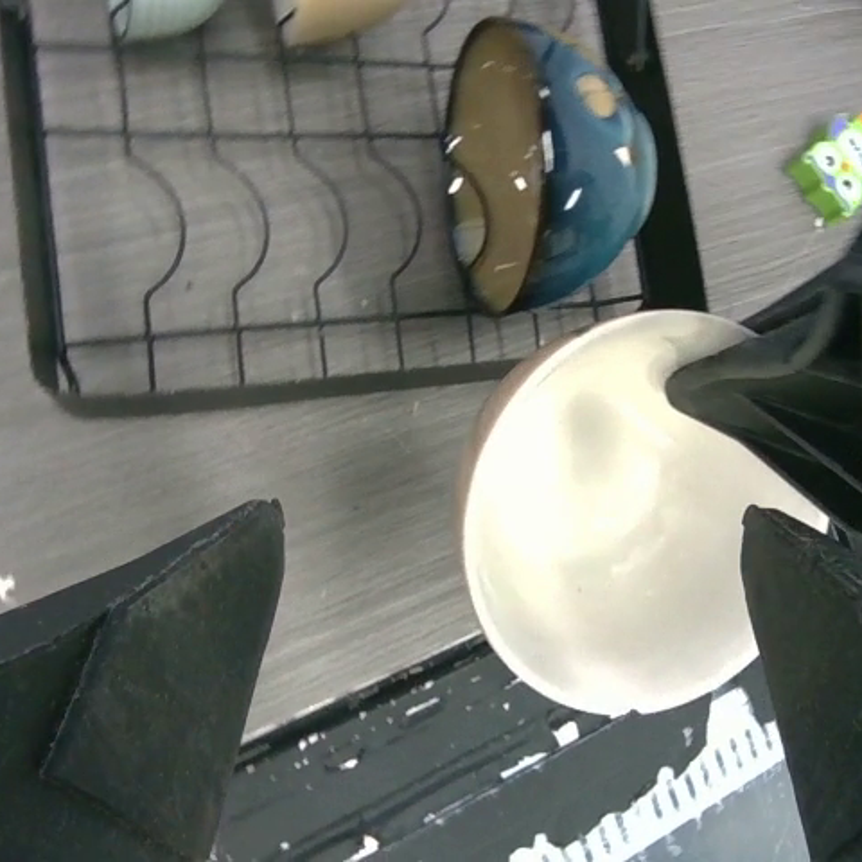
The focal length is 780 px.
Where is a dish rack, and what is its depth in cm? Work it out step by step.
Pixel: (239, 273)
Edges: (18, 213), (678, 154)
Size in pixels = sqrt((678 - 18)^2 + (213 - 154)^2) = 663 px
Actual size ≈ 28.8 cm
Depth = focal length * actual size / size in pixels = 780 * 28.8 / 663 = 33.9 cm
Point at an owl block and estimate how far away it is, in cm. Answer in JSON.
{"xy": [837, 171], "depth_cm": 48.4}
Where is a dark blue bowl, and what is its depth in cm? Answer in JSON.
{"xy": [546, 139], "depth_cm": 28.0}
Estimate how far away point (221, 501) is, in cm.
34.5
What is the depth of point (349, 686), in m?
0.356
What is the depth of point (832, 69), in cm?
51.9
